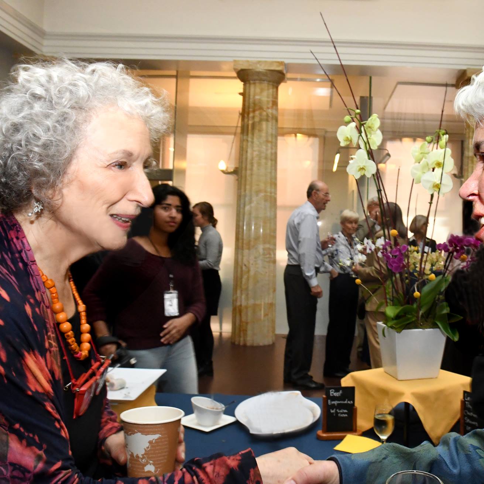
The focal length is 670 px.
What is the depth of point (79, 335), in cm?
98.2
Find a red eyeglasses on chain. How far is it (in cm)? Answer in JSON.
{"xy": [87, 385], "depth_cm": 94.0}
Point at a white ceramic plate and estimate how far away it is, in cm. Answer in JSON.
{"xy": [277, 414], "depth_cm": 117.9}
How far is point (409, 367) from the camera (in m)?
1.349
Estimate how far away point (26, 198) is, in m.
0.909
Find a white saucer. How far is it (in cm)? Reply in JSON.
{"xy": [206, 429], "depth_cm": 116.7}
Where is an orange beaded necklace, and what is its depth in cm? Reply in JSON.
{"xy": [63, 318], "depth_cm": 92.0}
